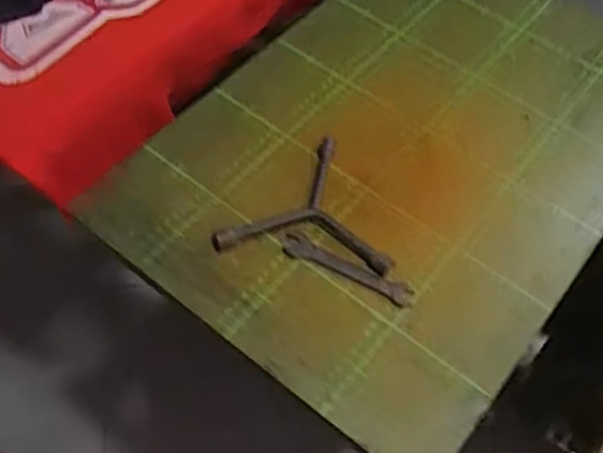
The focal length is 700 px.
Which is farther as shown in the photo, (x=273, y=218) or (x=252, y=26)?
(x=252, y=26)

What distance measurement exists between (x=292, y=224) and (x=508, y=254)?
0.653ft

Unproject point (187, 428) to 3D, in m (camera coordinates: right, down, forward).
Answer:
(-0.261, 0.463, 1.608)

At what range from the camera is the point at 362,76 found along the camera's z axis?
2.513 ft

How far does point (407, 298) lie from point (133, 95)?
1.329 ft

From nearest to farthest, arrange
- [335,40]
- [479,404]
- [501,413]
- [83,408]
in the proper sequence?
[479,404] < [335,40] < [501,413] < [83,408]

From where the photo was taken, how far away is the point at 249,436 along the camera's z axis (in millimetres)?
1603

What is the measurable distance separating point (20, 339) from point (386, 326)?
126.5 centimetres

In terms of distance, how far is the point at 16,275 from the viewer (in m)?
1.650

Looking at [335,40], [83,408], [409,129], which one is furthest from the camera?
[83,408]

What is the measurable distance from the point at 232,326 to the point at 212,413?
109.6 cm

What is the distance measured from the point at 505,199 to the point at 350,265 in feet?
0.560

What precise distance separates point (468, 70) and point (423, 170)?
151 millimetres

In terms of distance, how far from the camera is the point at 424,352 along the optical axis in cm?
58.4

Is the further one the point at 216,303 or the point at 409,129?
the point at 409,129

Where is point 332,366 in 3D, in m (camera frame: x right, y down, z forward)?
(0.025, 0.114, 0.568)

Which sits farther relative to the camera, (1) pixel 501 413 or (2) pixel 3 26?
(1) pixel 501 413

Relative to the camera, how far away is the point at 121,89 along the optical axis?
0.794 meters

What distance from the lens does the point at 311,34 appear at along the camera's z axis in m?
0.802

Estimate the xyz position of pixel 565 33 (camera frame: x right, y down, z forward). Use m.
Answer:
(0.306, -0.223, 0.802)

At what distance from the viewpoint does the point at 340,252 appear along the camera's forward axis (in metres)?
0.631

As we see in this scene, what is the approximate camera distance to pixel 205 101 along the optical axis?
715 mm

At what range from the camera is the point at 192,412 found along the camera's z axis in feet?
5.292
